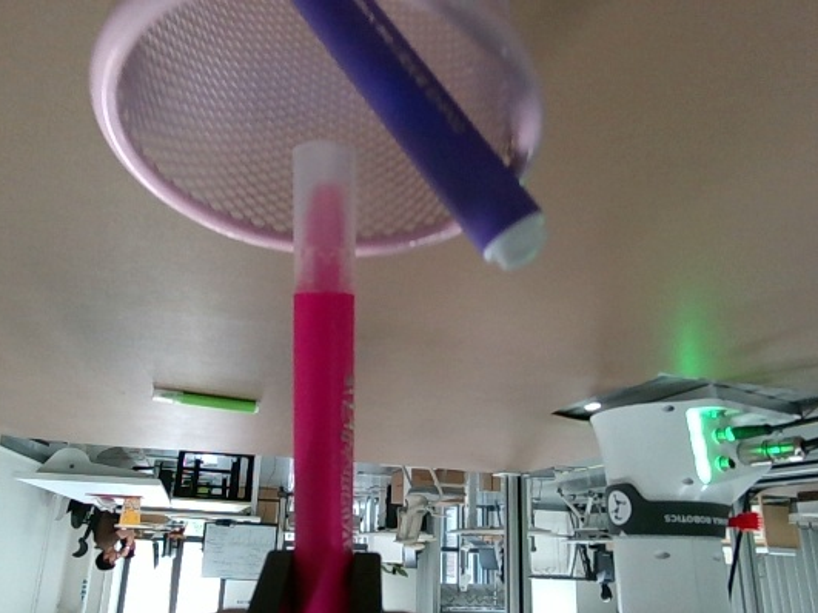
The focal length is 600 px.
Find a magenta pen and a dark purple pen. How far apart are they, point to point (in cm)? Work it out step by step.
Magenta pen: at (322, 408), depth ≈ 13.7 cm
Dark purple pen: at (407, 116), depth ≈ 11.9 cm
Difference in the image plane ≈ 6.2 cm
Depth difference = 13.7 − 11.9 = 1.8 cm
Total distance = √(difference in the image plane² + depth difference²) = √(6.2² + 1.8²) = 6.5 cm
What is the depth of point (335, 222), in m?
0.135
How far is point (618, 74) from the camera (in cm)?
22.1
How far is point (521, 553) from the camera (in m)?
1.345
